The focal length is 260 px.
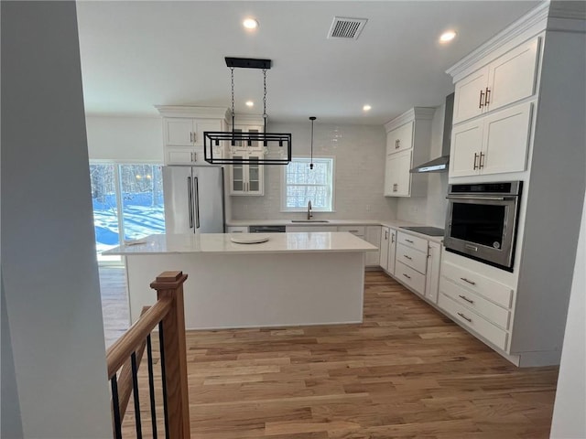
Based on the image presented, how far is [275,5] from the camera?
1.80 m

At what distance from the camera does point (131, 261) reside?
2.65m

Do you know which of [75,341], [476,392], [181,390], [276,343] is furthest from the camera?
[276,343]

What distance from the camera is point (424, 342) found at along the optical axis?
8.25 ft

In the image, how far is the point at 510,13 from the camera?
187cm

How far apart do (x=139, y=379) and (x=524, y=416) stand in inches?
109

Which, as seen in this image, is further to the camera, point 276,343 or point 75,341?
point 276,343

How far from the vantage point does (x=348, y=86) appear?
316 centimetres

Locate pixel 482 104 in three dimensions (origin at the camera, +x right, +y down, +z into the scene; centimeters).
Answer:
(172, -105, 236)

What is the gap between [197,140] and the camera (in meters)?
4.03

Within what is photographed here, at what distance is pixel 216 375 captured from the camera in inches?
80.8

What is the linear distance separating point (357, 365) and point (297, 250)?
3.63 ft

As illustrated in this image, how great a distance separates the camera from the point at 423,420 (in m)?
1.66

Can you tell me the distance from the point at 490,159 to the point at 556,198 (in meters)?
0.55

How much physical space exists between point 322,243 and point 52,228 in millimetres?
2467

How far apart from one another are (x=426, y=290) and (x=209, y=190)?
10.9 feet

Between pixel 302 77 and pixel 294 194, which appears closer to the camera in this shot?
pixel 302 77

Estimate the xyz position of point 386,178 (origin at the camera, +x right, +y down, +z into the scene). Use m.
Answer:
(1.81, -0.78, 4.99)

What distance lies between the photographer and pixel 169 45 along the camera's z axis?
90.4 inches

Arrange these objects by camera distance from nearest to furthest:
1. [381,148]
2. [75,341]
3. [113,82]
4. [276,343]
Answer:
[75,341] < [276,343] < [113,82] < [381,148]

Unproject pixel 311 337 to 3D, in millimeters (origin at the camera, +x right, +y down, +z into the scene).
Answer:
(187, 1183, 2586)

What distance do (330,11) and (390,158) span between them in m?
3.36

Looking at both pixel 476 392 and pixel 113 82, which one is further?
pixel 113 82
